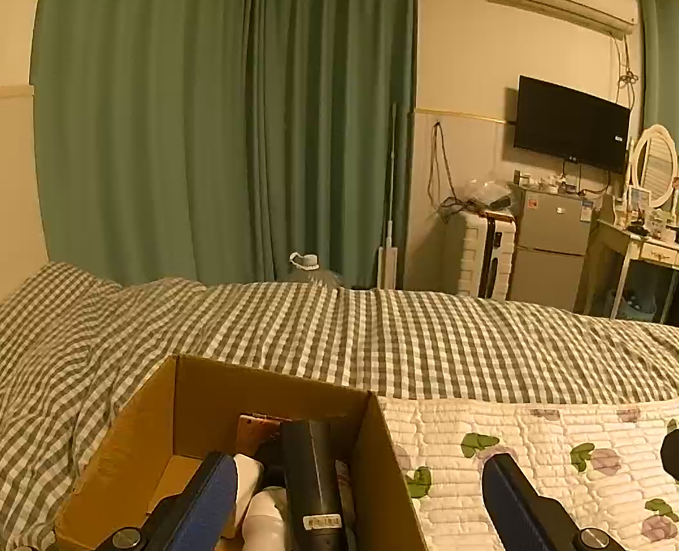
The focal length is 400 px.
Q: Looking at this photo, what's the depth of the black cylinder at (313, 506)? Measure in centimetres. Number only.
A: 24.0
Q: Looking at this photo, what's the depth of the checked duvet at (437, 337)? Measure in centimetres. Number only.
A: 53.9
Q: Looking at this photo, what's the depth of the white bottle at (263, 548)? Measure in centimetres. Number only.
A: 21.7
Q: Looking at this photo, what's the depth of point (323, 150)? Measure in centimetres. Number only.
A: 220.5
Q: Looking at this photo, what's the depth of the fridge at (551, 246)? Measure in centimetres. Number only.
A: 180.5
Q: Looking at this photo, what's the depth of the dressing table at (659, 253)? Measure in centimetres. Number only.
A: 161.7
